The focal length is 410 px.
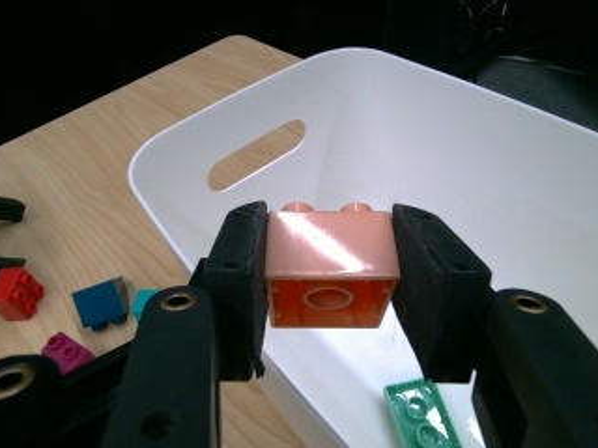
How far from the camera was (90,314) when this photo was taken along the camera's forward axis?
0.305 meters

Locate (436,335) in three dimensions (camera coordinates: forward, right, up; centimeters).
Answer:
(7.7, 2.6, -2.1)

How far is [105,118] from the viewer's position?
20.69 inches

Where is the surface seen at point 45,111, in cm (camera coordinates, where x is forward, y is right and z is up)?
(80.6, -50.8, 22.7)

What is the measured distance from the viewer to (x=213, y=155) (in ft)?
0.840

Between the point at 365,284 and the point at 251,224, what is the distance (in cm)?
3.4

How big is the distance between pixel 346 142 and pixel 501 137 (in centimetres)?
11.9

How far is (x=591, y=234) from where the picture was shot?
21.5cm

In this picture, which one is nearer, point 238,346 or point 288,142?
point 238,346

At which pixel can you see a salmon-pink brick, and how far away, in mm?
[331,267], 96 mm

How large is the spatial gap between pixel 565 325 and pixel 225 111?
217 mm

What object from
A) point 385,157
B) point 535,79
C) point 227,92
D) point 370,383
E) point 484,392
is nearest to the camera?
point 484,392

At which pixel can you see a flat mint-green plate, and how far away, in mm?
(419,413), 242 mm

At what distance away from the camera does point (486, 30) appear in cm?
156.3

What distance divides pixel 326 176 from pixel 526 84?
1.660 meters

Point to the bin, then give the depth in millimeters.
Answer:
(501, 168), 238 millimeters

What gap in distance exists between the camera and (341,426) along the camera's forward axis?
250 mm

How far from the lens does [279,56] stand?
590mm

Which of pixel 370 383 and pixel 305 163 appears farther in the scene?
pixel 305 163

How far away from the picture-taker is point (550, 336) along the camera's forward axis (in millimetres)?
62
